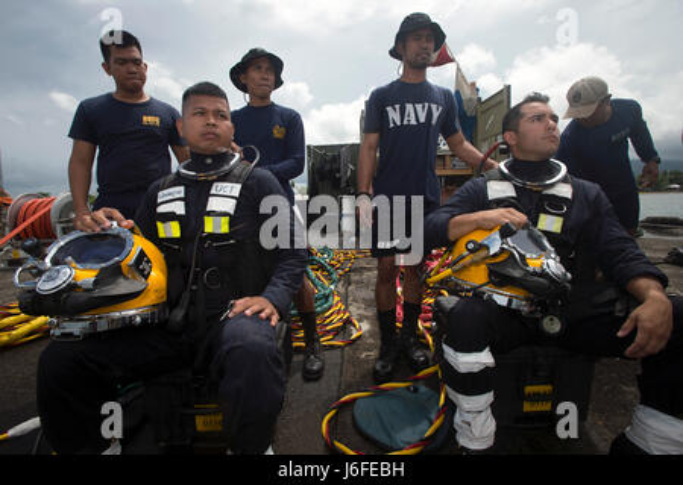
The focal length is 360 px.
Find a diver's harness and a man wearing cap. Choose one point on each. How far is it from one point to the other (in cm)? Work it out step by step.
Diver's harness: pixel (211, 232), depth: about 115.4 cm
Man wearing cap: pixel (406, 173), depth: about 163.3 cm
Offset across the image: about 77.0 cm
Depth offset = 163.3 - 115.4 = 47.9 cm
Straight-line distance = sqrt(offset across the image^2 + depth offset^2) = sqrt(77.0^2 + 47.9^2) = 90.7 cm
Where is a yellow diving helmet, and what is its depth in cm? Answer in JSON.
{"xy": [96, 284], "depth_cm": 95.1}
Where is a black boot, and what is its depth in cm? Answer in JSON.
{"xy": [311, 349], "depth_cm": 166.9}
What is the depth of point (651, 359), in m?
1.006
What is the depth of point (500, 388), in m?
1.136
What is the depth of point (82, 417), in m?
0.957
